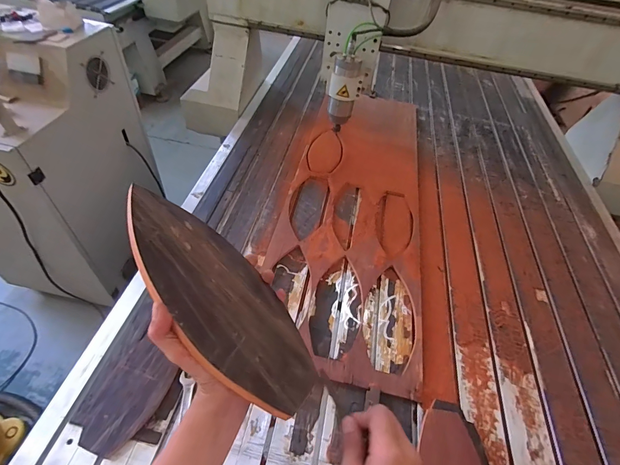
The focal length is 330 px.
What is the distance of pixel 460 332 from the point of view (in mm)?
874

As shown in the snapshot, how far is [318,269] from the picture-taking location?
3.100 feet

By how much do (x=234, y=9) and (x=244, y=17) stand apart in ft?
0.14

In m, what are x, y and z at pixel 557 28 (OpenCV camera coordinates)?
(0.856, -0.705, 1.141)

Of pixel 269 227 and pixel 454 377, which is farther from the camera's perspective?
pixel 269 227

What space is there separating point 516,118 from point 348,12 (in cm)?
110.5

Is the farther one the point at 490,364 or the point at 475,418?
the point at 490,364

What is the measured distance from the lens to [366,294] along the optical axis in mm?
911

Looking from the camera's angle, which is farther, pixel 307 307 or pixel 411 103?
pixel 411 103

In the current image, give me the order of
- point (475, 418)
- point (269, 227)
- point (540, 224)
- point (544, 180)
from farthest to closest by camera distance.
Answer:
point (544, 180) → point (540, 224) → point (269, 227) → point (475, 418)

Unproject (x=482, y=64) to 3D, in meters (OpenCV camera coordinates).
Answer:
(0.655, -0.639, 1.258)

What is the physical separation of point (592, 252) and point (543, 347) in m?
0.48

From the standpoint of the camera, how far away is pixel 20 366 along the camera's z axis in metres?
1.40

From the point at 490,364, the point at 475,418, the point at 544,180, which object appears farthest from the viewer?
the point at 544,180

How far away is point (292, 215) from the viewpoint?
1.08m

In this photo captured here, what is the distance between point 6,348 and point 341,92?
1785mm

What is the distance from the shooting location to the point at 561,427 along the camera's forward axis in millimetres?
729

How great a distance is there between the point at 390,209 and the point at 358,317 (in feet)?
1.43

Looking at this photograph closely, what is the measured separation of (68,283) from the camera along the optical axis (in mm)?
1399

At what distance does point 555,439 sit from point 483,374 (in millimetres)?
177

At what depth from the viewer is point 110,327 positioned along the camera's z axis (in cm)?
77.9

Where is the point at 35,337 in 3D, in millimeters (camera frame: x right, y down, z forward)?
(-1236, 472, 1487)

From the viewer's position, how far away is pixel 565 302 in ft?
3.14
